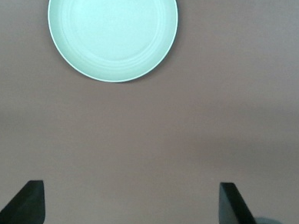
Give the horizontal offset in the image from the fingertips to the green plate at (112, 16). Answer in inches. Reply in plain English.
That's 2.4 inches to the left.
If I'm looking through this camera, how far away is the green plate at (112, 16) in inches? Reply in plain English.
Around 21.3 inches.
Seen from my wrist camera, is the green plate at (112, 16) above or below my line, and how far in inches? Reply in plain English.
Should be 5.2 inches up.
